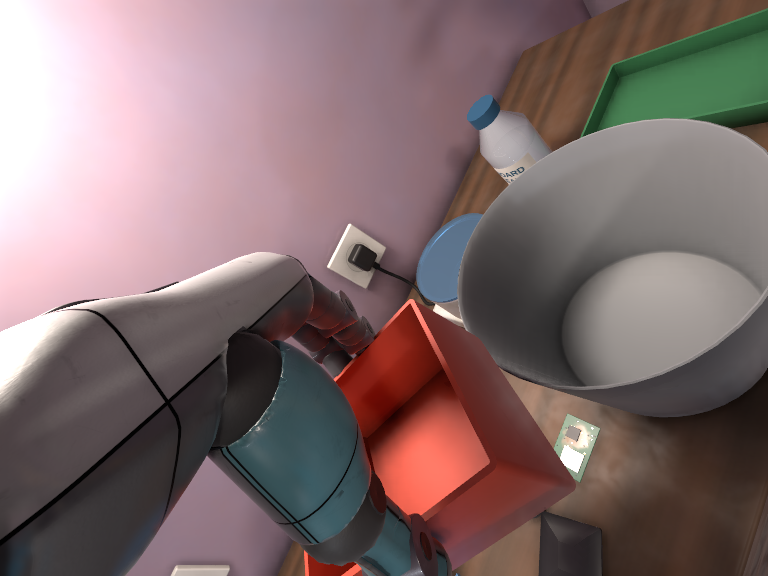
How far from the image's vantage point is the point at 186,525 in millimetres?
525

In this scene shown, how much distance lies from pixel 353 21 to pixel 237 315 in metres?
0.62

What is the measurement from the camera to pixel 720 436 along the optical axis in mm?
286

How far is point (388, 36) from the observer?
586 millimetres

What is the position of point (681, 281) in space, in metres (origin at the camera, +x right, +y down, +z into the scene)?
(0.294, -0.006, 0.350)

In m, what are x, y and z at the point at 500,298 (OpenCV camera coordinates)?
(0.122, 0.011, 0.369)

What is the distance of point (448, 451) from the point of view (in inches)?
9.10

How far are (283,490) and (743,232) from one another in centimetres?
36.9

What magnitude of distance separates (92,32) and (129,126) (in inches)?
3.88

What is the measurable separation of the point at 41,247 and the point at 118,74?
0.22m

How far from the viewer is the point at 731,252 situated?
310 mm

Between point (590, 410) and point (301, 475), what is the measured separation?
1.196 feet

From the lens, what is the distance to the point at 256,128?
49.9 centimetres

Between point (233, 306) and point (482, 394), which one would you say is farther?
point (482, 394)

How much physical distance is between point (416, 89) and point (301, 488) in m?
0.68

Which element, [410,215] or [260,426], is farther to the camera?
[410,215]

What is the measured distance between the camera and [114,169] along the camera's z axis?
16.64 inches

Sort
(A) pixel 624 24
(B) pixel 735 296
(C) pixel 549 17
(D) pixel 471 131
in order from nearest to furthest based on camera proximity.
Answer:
(B) pixel 735 296 → (A) pixel 624 24 → (D) pixel 471 131 → (C) pixel 549 17

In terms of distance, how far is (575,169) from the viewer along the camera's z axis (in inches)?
12.91

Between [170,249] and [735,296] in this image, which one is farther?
[170,249]

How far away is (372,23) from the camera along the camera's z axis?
568 mm

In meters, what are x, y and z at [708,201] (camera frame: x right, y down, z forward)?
(0.261, -0.070, 0.285)

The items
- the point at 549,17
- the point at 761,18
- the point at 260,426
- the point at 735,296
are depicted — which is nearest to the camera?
the point at 260,426
